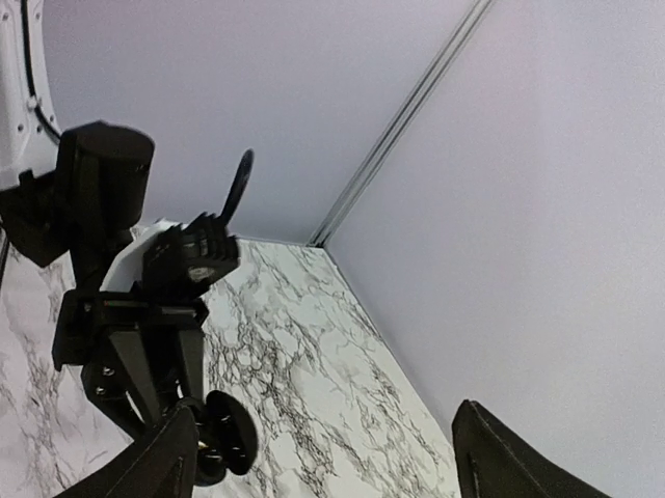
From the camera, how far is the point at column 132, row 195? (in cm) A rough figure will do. About 22 cm
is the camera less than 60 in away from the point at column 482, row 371 Yes
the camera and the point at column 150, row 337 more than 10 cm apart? Yes
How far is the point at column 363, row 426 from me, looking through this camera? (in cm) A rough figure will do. About 53 cm
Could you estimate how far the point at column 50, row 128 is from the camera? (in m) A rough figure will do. About 0.22 m
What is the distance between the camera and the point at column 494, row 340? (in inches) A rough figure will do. About 23 in
